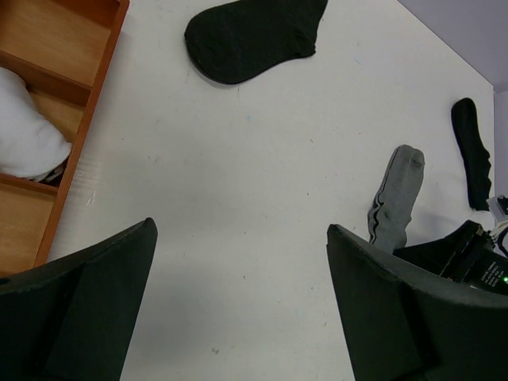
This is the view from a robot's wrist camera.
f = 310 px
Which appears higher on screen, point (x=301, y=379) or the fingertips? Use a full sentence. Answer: In the picture, the fingertips appear higher than point (x=301, y=379).
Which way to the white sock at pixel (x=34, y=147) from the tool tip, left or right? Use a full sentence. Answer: The side of the gripper that the white sock at pixel (x=34, y=147) is on is the left.
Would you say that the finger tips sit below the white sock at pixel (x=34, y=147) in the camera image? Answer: Yes.
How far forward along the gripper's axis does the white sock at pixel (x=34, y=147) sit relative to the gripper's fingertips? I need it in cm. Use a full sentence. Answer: The approach-axis offset between the TCP and the white sock at pixel (x=34, y=147) is 7.9 cm.
